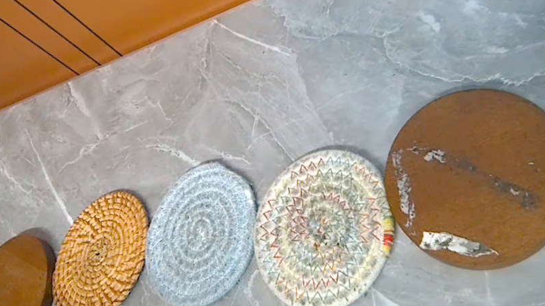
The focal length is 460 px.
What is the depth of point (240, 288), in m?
0.330
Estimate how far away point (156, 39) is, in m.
0.544
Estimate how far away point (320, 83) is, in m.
0.380
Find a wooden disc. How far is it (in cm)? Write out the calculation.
Position in the image: (478, 166)
Opposite edges: (479, 89), (479, 269)
Span in pixels = 269 − 89 = 180 px
Physical span ≈ 10.8 cm
Depth = focal length × physical span ÷ span in pixels = 460 × 10.8 ÷ 180 = 27.6 cm
